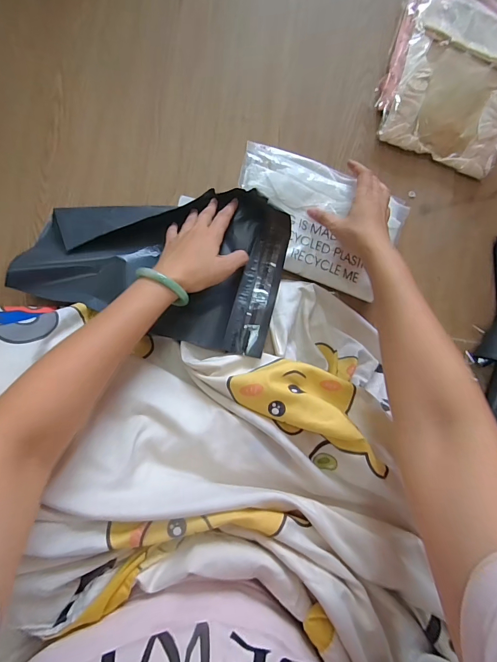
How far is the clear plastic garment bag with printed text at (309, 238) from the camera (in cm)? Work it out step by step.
Edge pixels: (240, 175), (397, 241)
Physical size ~ 26.4 cm
Apparent size = sqrt((397 - 240)**2 + (241 - 175)**2) = 170 px
Focal length ~ 340 px
Depth = focal length * physical size / apparent size = 340 * 26.4 / 170 = 52.8 cm
